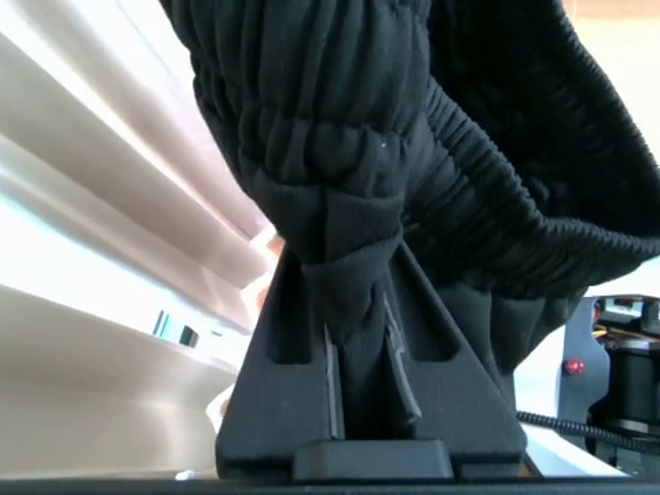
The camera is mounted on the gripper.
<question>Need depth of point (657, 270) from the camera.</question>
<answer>0.928 metres.</answer>
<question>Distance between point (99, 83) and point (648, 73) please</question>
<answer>1.481 metres.</answer>
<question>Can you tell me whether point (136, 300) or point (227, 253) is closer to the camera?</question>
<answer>Point (136, 300).</answer>
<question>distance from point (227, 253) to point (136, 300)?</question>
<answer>0.317 metres.</answer>
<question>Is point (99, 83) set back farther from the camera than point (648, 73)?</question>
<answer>Nope.</answer>
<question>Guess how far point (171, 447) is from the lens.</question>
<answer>1.014 metres.</answer>
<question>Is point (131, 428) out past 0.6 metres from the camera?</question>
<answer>Yep.</answer>
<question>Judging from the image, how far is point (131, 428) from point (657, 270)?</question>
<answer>1.118 metres.</answer>
